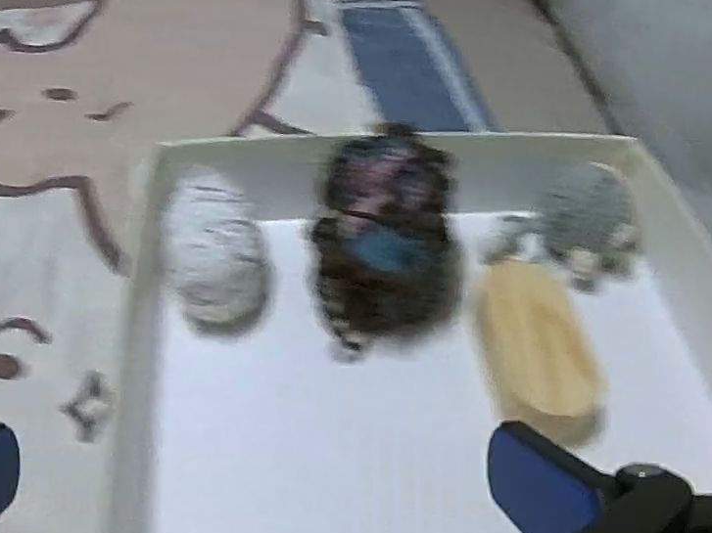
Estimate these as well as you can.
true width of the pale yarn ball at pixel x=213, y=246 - 4.6 cm.
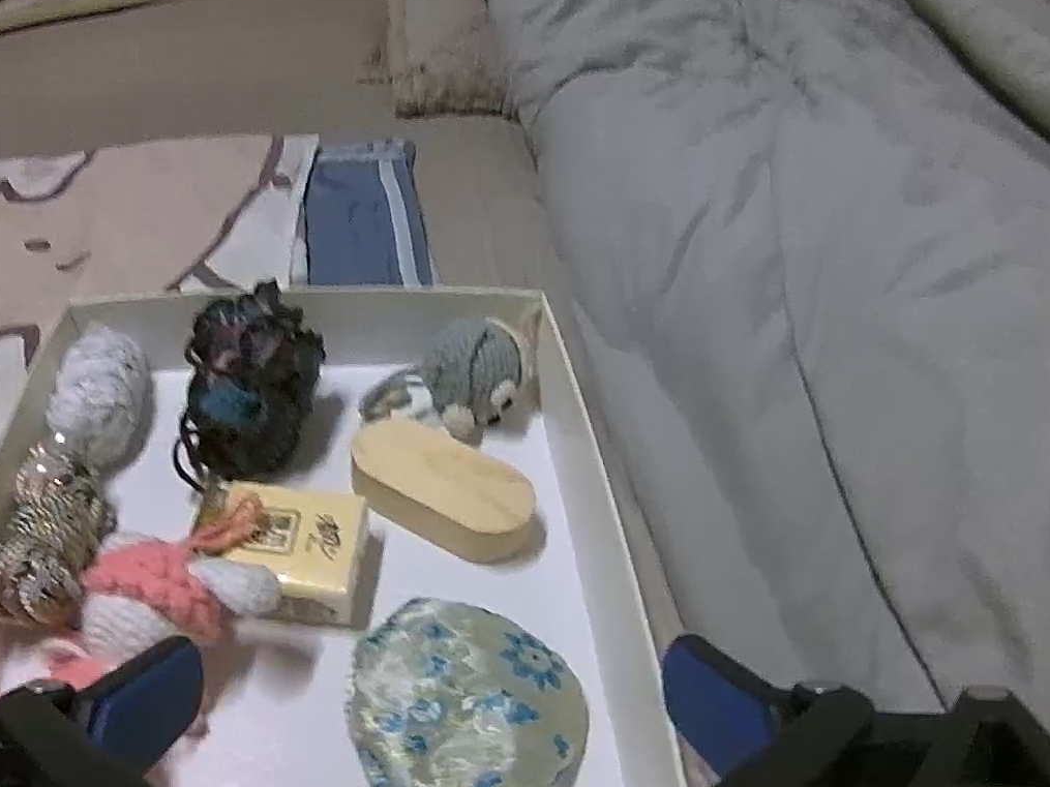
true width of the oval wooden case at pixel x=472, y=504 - 4.7 cm.
